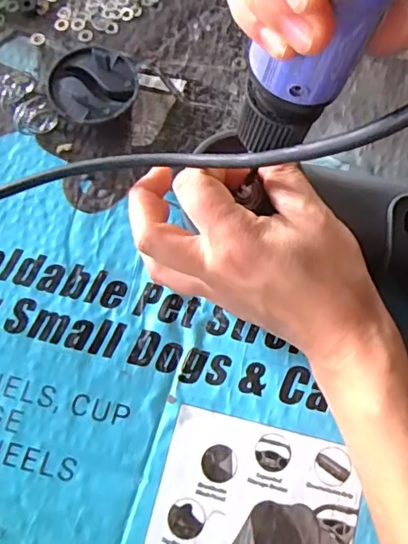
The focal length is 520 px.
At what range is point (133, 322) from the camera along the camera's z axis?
31.5 cm

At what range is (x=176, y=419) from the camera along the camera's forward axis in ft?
0.983

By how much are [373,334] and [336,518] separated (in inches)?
4.17

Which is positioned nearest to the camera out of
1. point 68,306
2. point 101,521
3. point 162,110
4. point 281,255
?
point 281,255

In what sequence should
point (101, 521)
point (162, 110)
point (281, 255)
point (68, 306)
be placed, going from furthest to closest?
point (162, 110) > point (68, 306) > point (101, 521) > point (281, 255)

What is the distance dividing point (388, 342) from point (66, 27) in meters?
0.305

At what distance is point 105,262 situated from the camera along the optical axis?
1.062 ft

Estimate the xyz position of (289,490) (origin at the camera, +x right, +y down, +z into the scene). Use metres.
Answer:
(0.046, 0.115, 0.283)

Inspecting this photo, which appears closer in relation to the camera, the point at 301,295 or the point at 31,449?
the point at 301,295

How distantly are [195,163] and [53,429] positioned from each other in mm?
166

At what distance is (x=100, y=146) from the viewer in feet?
1.115

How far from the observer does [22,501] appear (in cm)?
29.1

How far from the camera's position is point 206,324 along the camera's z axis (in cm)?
31.3

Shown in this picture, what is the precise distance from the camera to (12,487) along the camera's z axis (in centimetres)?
29.3

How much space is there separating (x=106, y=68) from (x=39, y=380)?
0.200m

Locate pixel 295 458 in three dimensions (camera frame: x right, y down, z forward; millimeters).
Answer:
(50, 101, 287)

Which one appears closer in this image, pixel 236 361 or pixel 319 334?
pixel 319 334

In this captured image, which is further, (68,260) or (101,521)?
(68,260)

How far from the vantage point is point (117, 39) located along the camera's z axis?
365mm

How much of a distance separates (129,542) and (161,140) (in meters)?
0.235

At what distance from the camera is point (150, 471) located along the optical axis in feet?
0.959

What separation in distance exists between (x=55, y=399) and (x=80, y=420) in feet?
0.061

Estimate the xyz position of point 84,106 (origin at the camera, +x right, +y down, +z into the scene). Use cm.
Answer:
(-7.6, -10.6, 33.5)
